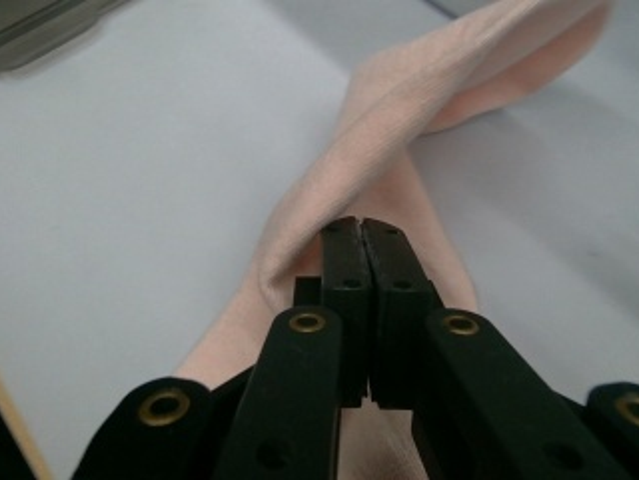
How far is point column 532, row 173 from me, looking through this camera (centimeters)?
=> 12.8 centimeters.
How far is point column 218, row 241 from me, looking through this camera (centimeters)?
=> 13.1 centimeters.
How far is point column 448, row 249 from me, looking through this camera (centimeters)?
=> 12.1 centimeters.
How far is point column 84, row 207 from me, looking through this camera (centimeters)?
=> 14.1 centimeters.
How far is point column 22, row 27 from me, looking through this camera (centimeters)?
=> 17.1 centimeters.
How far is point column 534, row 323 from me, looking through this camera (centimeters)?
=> 11.1 centimeters.
